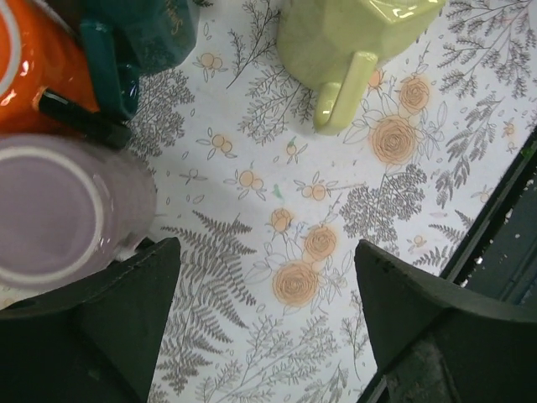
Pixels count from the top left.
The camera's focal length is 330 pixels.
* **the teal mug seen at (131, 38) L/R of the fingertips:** left
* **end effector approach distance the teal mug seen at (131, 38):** 4.1 inches
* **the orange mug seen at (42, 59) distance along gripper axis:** 3.0 inches
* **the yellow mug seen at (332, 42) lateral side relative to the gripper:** right
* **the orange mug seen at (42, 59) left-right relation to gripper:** left
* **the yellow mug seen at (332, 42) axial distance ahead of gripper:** 4.1 inches
